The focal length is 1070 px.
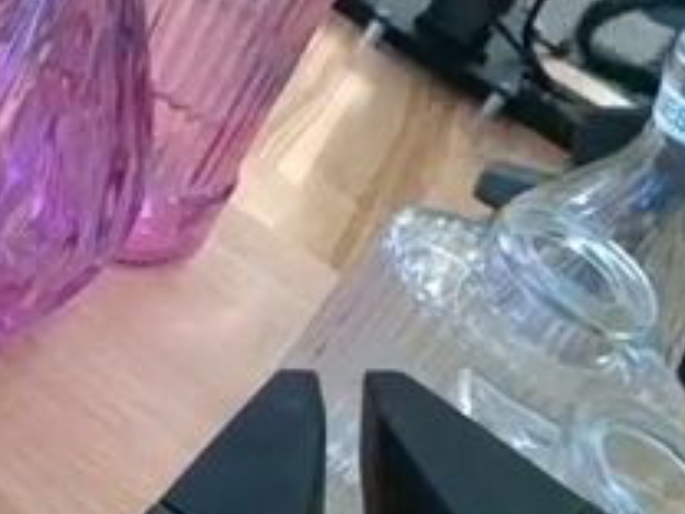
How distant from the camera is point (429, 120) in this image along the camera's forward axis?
2.541ft

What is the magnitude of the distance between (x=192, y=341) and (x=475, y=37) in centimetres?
63.5

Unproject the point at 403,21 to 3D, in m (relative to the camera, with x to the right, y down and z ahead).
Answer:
(0.046, -0.186, 0.846)

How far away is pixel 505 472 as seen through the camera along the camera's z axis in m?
0.082

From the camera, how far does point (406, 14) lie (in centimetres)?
85.0

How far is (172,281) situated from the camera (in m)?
0.267

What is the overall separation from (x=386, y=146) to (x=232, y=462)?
2.089 feet

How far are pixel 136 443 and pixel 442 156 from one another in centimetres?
54.1

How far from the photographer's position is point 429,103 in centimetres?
79.4

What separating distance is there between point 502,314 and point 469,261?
1.2 cm

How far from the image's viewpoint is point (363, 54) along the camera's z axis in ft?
2.637

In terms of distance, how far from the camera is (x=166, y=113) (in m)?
0.238

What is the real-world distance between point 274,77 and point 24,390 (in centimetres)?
9.2

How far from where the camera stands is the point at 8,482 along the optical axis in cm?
19.9

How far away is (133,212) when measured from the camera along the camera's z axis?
219mm

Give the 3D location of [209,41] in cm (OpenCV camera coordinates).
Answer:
(-2.9, -4.7, 23.1)

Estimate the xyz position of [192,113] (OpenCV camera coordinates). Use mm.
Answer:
(-35, -33, 241)
